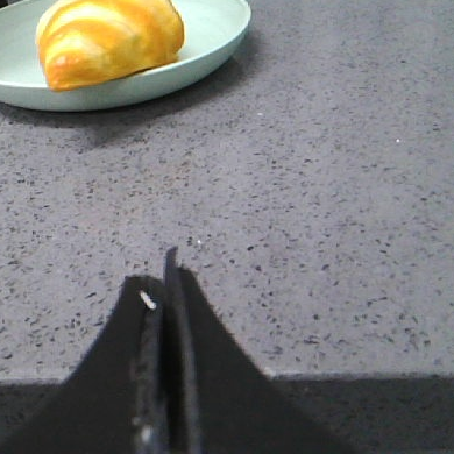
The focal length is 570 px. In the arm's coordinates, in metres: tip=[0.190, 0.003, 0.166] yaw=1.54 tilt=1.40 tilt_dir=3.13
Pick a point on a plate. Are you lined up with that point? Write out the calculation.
Plate: pixel (212, 25)
Going straight down, the gripper lands: below the image
Gap right in the image ≈ 0.033 m
Gap up in the image ≈ 0.309 m
Image right, in the arm's axes = (cos(yaw), sin(yaw)) = (cos(1.54), sin(1.54)) = (0.031, 1.000)
Image up, in the arm's axes = (-sin(yaw), cos(yaw)) = (-1.000, 0.031)
Move = gap right × image right + gap up × image up = 0.033 × (0.031, 1.000) + 0.309 × (-1.000, 0.031) = (-0.308, 0.043) m
Target = tip + move = (0.190, 0.003) + (-0.308, 0.043) = (-0.118, 0.046) m
Length of the move = √((-0.308)² + 0.043²) = 0.311 m
Lined up (within 0.02 m)? 0.311 ≥ 0.02, so no
